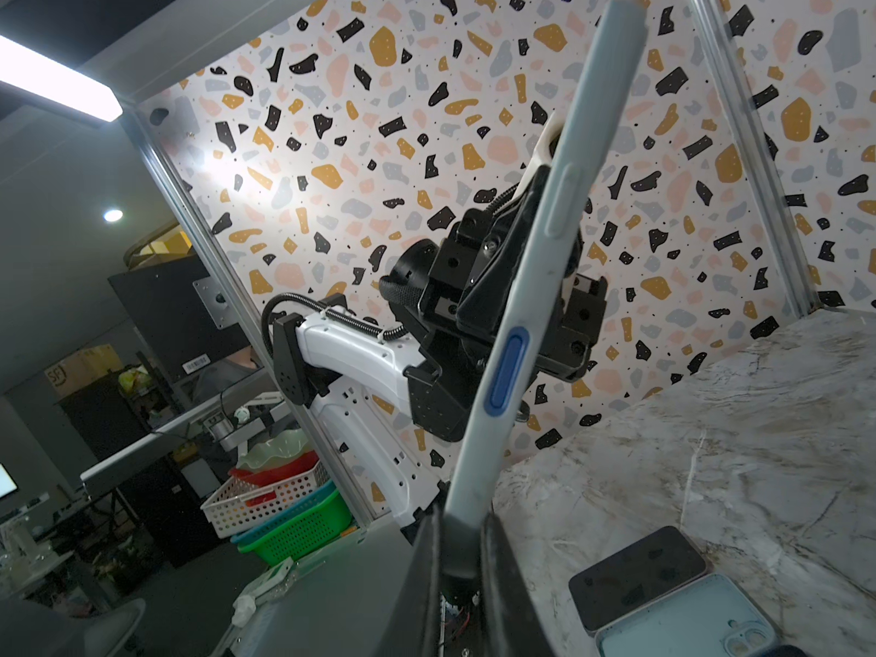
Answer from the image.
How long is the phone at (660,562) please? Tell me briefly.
Best guess, 5.8 in.
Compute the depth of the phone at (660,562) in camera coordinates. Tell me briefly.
Around 16.4 in.
